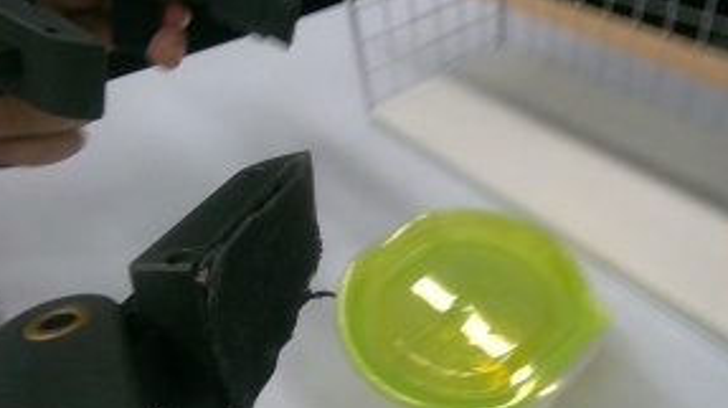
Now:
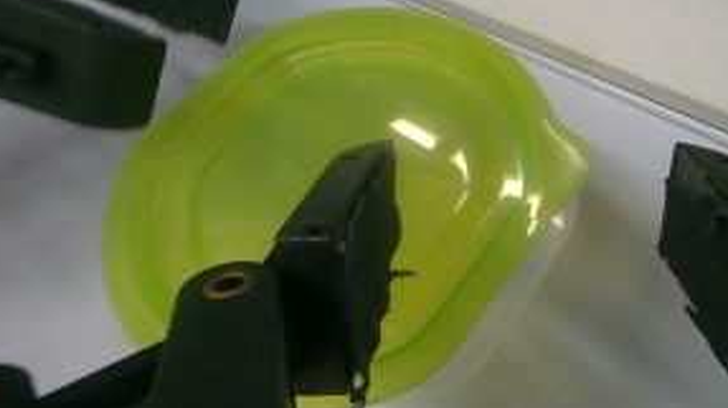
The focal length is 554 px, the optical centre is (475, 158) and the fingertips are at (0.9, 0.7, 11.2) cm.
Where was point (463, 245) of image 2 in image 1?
[520, 370]
